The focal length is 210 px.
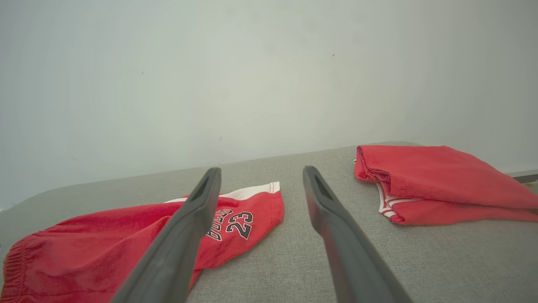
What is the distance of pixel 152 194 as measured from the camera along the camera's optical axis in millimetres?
380

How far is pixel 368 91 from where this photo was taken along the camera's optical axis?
599mm

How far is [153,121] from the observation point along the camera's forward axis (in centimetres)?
66.8

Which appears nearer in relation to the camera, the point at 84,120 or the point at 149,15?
the point at 149,15

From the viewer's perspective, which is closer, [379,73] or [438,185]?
[438,185]

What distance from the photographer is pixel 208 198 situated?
86mm

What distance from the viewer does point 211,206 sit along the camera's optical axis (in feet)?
0.286

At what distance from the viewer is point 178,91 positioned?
2.039 ft

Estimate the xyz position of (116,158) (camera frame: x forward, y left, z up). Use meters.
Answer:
(0.739, 0.553, -0.029)

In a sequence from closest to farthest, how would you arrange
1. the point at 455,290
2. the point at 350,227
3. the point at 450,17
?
the point at 350,227, the point at 455,290, the point at 450,17

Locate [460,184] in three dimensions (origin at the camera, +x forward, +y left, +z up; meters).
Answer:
(0.242, -0.235, -0.041)

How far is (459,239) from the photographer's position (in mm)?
222

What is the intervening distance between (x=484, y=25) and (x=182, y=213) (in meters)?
0.807

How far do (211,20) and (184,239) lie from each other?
0.605 meters

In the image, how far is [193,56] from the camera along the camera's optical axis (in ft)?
1.884

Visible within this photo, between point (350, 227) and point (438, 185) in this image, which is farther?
point (438, 185)

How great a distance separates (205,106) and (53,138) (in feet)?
1.938

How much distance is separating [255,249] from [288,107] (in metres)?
0.465

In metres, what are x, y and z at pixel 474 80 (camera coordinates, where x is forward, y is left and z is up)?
(0.562, -0.591, 0.201)

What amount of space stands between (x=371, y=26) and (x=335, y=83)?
16.2 cm

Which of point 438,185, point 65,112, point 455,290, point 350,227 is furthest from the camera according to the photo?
point 65,112

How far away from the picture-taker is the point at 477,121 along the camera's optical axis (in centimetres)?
62.3

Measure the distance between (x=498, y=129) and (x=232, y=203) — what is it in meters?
0.884
